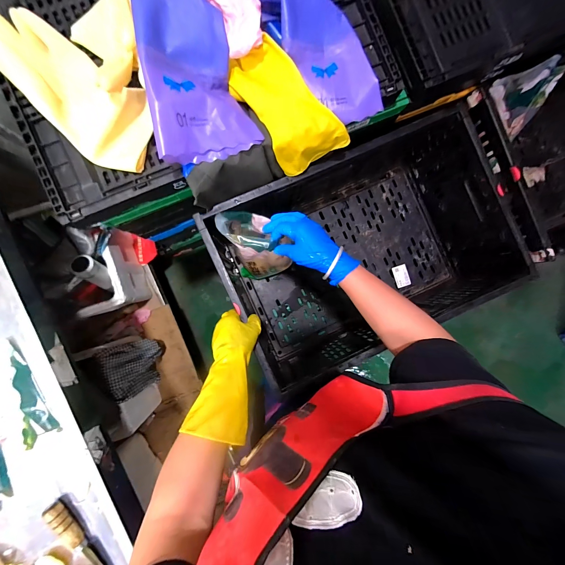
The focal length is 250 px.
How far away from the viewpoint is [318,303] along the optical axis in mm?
715

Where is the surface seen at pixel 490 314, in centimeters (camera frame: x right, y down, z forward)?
(113.1, 17.2, 137.4)

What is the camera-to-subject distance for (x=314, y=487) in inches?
7.96

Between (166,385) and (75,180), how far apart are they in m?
0.848

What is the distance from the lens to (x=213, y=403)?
0.356 meters

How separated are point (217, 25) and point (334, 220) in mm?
462

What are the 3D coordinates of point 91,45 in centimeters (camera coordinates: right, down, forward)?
(-28.5, -35.3, 37.7)

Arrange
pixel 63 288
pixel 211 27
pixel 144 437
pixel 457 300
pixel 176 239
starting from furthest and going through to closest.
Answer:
pixel 144 437
pixel 63 288
pixel 176 239
pixel 457 300
pixel 211 27

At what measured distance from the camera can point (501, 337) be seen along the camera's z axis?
4.378 ft

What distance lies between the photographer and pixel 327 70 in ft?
1.295

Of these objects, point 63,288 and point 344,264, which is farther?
point 63,288

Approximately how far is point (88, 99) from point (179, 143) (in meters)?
0.169

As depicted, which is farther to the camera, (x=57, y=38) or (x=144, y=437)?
(x=144, y=437)

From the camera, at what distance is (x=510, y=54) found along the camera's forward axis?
426mm

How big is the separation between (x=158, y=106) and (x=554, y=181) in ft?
3.179

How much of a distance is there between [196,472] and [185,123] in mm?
457

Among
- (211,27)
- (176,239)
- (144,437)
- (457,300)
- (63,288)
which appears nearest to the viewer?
(211,27)

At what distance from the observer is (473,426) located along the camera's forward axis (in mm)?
201

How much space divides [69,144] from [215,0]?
0.984 ft

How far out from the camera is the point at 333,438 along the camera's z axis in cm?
23.5

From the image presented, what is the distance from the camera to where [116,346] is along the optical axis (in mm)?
791

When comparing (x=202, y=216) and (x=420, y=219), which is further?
(x=420, y=219)

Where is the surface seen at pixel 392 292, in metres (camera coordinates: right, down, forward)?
(0.170, 0.016, 0.388)
